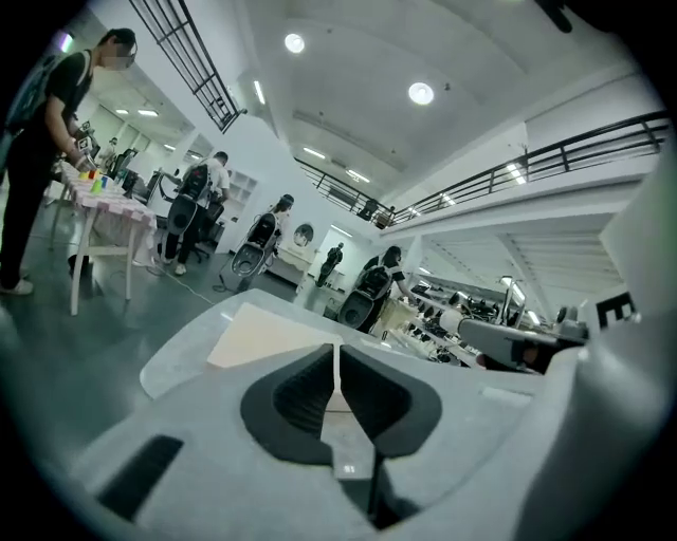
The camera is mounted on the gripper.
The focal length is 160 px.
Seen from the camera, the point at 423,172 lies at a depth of fifteen feet.
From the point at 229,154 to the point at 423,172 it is nineteen feet.
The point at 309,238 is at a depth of twelve feet.
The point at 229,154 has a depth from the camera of ten feet.
